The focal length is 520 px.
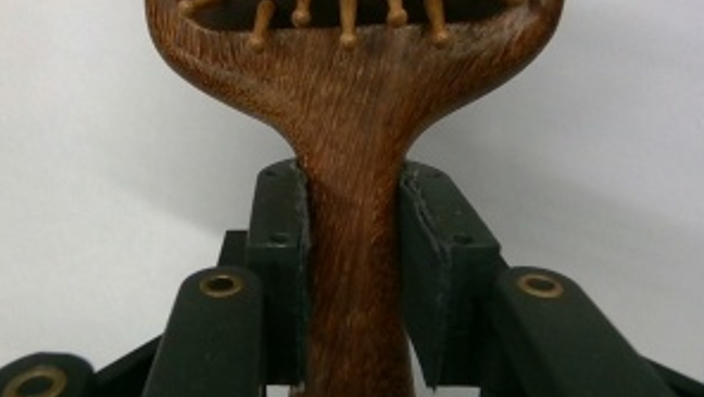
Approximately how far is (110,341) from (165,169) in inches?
2.13

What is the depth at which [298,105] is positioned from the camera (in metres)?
0.080

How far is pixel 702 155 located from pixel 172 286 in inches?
6.42

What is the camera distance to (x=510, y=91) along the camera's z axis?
0.564 feet

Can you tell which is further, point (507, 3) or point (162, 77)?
point (162, 77)

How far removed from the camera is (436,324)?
0.072 meters

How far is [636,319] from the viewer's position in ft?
0.484

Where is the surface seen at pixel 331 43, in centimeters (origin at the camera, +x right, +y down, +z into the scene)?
(-0.3, -2.4, 8.0)

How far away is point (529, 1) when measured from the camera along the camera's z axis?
3.35 inches

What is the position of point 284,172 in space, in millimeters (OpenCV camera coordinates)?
(-12, -4, 87)

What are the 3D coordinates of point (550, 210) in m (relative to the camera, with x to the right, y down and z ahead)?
(0.058, 0.003, 0.158)

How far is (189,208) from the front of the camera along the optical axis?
15.8 cm

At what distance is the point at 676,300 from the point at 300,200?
0.123 meters

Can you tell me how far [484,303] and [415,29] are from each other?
4.3 cm

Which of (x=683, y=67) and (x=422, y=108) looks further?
(x=683, y=67)

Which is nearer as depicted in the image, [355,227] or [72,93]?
[355,227]

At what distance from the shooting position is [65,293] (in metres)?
0.148

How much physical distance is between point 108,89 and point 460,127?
0.121 meters

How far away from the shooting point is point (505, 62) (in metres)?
0.086

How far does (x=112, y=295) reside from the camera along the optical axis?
148 mm
